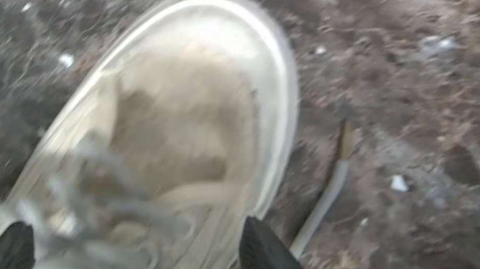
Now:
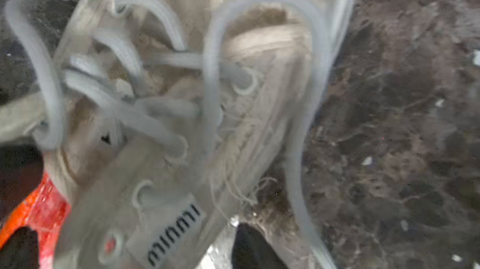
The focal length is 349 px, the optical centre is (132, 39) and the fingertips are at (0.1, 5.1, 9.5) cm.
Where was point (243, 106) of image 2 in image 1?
[179, 251]
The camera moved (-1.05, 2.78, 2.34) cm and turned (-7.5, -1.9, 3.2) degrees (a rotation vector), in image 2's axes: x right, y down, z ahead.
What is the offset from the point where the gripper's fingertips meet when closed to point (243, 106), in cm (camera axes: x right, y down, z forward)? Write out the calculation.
In image 1: (179, 251)
Lens distortion: small, but non-square pixels can throw off triangulation
Depth by eye: about 11.5 cm
Right of the camera = (x - centre x) * depth / focal length = (243 - 132) * 11.5 / 349 = 3.7 cm
Down from the camera = (y - centre y) * depth / focal length = (106 - 39) * 11.5 / 349 = 2.2 cm
Offset = (right, down, depth) - fingertips = (3.7, 2.2, 11.5) - (0.1, 5.1, 9.5) = (3.6, -2.9, 2.0) cm
Between the fingers? no
